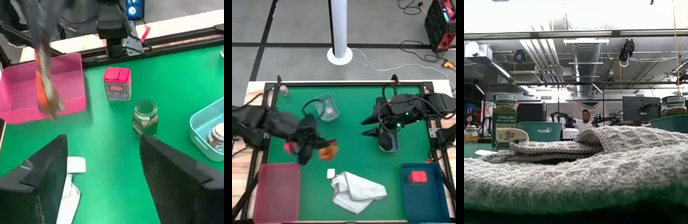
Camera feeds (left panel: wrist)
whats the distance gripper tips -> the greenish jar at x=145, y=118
31.0 cm away.
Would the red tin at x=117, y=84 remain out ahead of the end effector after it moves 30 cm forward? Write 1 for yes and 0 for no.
1
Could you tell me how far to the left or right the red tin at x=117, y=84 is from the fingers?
For the red tin at x=117, y=84: 6.0 cm to the right.
